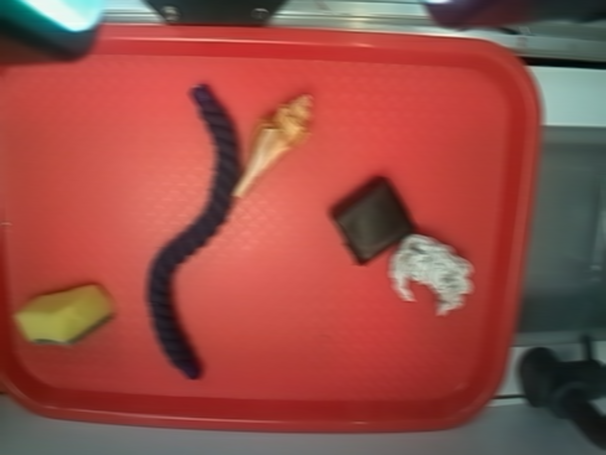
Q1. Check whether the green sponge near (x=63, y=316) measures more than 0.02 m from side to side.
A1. Yes.

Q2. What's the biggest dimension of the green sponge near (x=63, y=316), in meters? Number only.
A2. 0.070

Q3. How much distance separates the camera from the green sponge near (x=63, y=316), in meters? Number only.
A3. 0.286

